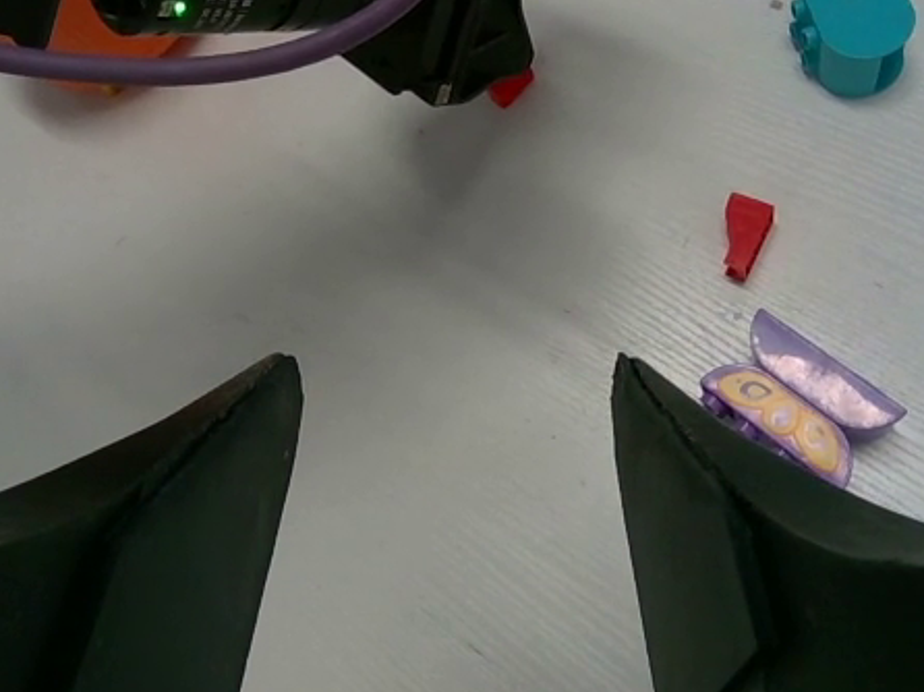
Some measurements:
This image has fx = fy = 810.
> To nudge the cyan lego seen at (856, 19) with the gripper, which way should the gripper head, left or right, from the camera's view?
right
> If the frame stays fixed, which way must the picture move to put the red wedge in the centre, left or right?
left
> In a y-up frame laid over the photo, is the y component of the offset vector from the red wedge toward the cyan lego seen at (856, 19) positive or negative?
positive
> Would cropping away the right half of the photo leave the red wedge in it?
no
